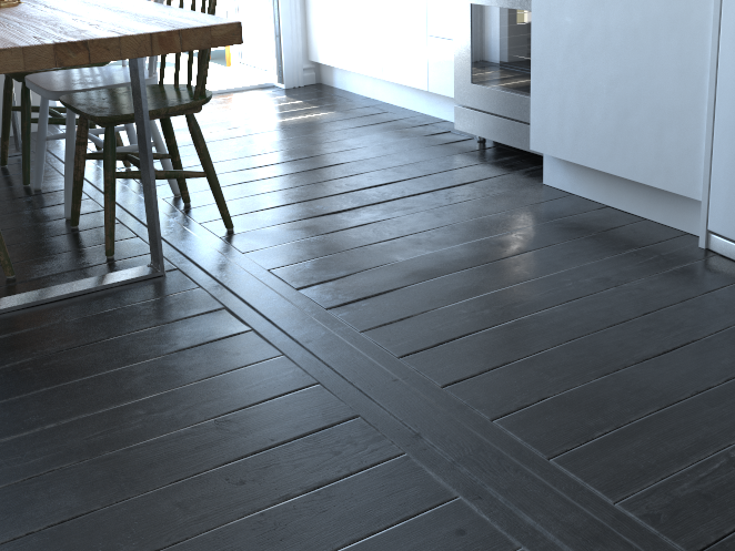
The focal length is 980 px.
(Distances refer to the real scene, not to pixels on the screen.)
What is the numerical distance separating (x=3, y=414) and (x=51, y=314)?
1.72 feet

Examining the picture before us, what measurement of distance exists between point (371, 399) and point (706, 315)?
3.02 ft

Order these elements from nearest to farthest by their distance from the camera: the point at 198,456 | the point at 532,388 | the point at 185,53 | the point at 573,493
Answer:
the point at 573,493
the point at 198,456
the point at 532,388
the point at 185,53

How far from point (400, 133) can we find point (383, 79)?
596 millimetres

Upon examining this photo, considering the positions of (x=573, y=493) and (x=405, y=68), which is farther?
(x=405, y=68)

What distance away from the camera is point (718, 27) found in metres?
2.64

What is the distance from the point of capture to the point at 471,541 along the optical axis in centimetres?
168

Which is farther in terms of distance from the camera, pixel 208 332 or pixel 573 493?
pixel 208 332

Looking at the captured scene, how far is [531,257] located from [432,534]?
52.0 inches

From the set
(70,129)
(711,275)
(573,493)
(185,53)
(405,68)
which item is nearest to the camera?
(573,493)

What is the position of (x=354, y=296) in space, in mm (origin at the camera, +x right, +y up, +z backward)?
(-34, -55, -2661)

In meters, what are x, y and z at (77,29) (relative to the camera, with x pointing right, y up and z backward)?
(-0.79, 0.67, -2.64)

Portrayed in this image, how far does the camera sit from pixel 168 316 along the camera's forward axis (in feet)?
8.52

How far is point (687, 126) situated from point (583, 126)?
45 centimetres

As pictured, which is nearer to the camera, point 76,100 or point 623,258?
point 623,258

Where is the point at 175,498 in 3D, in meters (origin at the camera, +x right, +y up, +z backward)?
(-0.35, -0.40, -1.84)

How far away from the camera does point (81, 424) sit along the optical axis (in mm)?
2103

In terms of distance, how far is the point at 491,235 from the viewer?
3073mm

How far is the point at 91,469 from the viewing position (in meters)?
1.94

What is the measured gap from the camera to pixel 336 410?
2105 mm

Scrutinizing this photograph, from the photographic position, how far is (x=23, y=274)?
2.92 m

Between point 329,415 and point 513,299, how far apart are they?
0.73m

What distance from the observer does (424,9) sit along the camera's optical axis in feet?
14.4
